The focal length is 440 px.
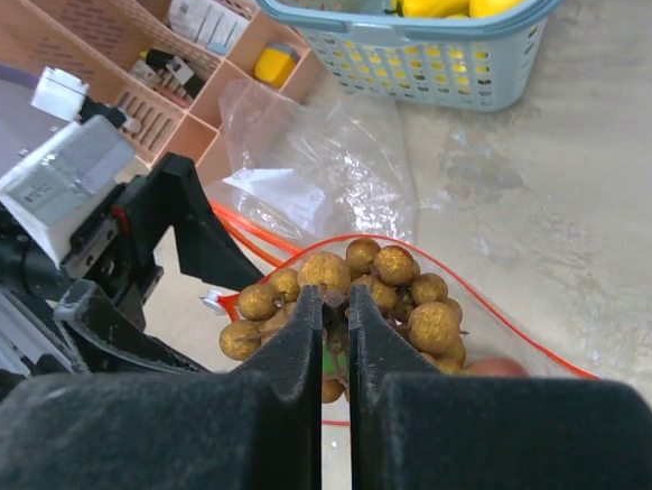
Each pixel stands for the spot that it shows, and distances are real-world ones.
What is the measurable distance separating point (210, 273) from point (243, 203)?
0.13 m

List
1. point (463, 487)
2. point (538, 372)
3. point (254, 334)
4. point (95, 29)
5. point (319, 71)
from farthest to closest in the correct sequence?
point (95, 29) → point (319, 71) → point (538, 372) → point (254, 334) → point (463, 487)

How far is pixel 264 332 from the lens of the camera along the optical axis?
0.20 m

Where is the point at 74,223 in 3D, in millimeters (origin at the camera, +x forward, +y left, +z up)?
(220, 125, 11)

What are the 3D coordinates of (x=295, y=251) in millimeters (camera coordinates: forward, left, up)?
(437, 30, -7)

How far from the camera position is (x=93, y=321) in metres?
0.21

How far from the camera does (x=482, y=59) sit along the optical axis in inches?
15.36

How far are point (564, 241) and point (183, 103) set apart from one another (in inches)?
21.25

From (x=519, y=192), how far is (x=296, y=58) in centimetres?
32.5

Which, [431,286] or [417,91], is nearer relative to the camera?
[431,286]

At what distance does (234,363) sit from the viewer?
21.00 inches

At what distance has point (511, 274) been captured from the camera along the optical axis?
44.1 centimetres

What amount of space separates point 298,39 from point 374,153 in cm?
18.1

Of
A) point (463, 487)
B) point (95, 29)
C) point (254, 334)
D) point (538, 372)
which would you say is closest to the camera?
point (463, 487)

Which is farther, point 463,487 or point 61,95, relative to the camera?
point 61,95

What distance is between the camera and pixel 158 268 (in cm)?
32.3

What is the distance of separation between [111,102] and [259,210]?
0.44 metres

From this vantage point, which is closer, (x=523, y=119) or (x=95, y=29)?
(x=523, y=119)

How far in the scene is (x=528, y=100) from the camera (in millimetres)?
480

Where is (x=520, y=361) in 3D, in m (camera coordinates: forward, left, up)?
(0.418, -0.188, -0.113)

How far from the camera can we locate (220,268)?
325mm

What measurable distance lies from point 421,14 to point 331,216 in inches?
9.84

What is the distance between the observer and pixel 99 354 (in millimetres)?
233
